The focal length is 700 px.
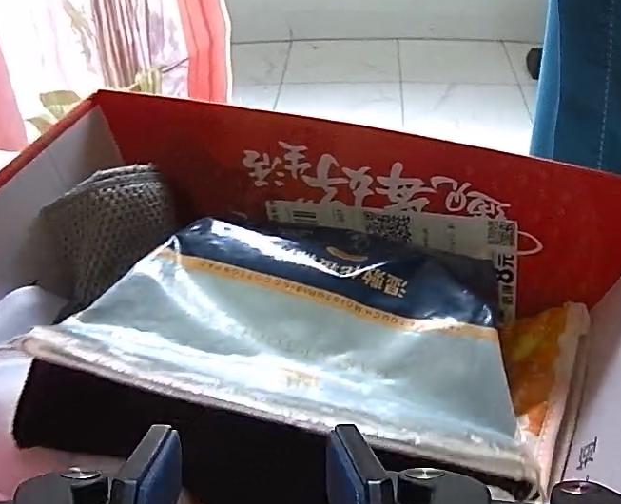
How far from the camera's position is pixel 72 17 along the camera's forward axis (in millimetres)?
753

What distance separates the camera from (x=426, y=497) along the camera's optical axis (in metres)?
0.10

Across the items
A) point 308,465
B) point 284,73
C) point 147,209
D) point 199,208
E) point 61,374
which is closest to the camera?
point 308,465

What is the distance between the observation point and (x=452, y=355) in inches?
10.38

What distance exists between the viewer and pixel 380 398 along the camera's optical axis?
237mm

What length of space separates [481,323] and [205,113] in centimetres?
17.3

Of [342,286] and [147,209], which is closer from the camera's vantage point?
[342,286]

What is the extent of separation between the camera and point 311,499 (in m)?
0.21

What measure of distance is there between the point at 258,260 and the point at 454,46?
178.3cm

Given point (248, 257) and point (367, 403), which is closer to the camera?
point (367, 403)

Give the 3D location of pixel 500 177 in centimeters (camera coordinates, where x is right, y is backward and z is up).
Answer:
(8.5, -30.8, 3.3)

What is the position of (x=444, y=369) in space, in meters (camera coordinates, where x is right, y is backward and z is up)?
(0.050, -0.257, -0.043)

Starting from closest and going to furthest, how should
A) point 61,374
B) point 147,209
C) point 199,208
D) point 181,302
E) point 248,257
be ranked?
point 61,374
point 181,302
point 248,257
point 147,209
point 199,208

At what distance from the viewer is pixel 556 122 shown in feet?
1.29

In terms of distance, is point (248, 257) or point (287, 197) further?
point (287, 197)

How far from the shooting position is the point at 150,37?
0.88m

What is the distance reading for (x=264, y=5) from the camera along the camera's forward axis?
6.489 feet

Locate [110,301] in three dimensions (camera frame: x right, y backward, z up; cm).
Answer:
(-7.6, -26.3, -1.9)

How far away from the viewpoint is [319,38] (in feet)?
6.61

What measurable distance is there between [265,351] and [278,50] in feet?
5.99

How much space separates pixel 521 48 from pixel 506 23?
0.285 ft

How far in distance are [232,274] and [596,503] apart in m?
0.22
